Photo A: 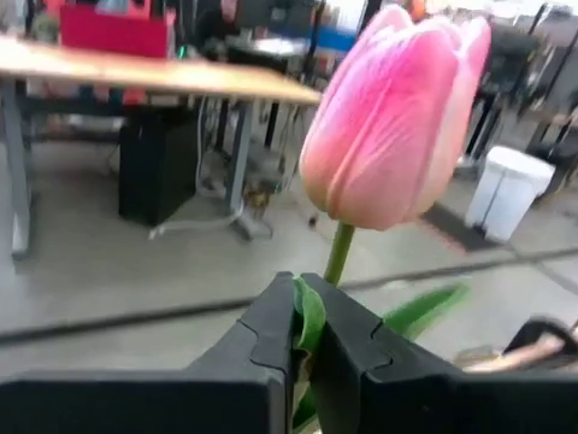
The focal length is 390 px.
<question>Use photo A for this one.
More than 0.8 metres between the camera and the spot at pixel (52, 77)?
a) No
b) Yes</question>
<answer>b</answer>
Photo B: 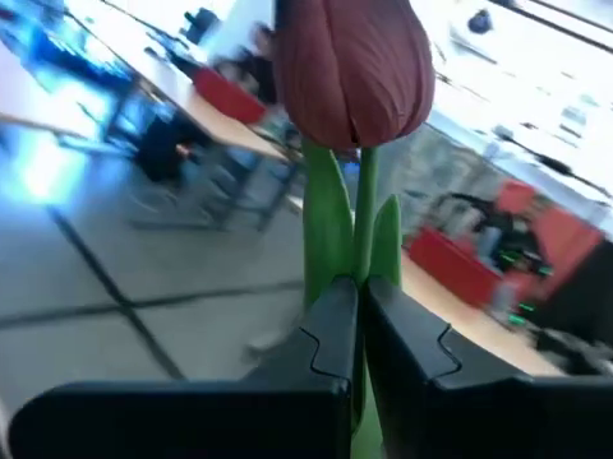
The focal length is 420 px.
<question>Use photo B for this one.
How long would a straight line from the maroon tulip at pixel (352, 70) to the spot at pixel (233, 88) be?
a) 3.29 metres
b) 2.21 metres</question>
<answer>a</answer>
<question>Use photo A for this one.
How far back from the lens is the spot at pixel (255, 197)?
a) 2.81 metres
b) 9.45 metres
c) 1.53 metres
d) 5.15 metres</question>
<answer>a</answer>
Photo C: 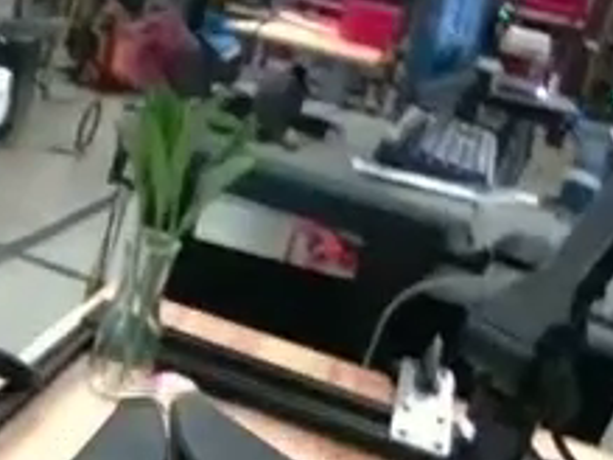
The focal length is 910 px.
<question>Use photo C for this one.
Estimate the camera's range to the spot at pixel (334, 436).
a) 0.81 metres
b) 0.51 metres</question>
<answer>a</answer>
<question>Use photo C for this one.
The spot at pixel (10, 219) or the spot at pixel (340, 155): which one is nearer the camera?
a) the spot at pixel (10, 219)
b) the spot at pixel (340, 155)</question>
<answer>b</answer>
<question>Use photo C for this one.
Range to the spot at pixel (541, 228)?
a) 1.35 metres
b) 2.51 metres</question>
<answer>a</answer>
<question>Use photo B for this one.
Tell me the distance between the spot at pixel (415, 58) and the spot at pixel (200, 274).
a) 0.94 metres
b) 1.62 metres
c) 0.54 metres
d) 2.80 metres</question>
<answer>d</answer>
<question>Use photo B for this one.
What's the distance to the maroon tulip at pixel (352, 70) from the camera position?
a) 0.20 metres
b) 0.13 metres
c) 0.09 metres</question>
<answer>c</answer>
